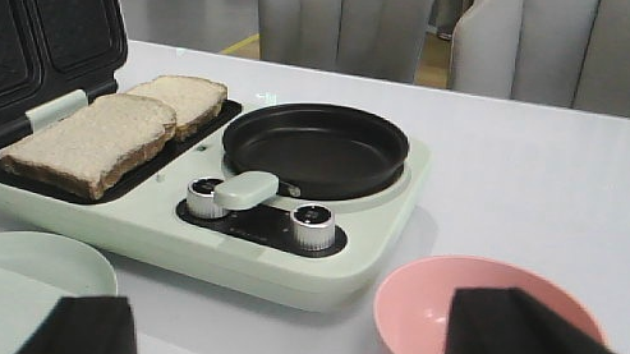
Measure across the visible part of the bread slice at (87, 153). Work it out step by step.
Actual size ≈ 13.3 cm
Edges: (40, 179), (171, 108)
Apparent size = sqrt((171 - 40)^2 + (179 - 108)^2) = 149 px
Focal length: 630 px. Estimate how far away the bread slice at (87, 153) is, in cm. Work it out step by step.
Depth = focal length * actual size / apparent size = 630 * 13.3 / 149 = 56.2 cm
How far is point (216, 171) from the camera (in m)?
0.536
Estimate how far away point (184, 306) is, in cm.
47.1
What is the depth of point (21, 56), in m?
0.593
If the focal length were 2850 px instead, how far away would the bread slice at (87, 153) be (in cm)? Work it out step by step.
Depth = focal length * actual size / apparent size = 2850 * 13.3 / 149 = 254.4 cm
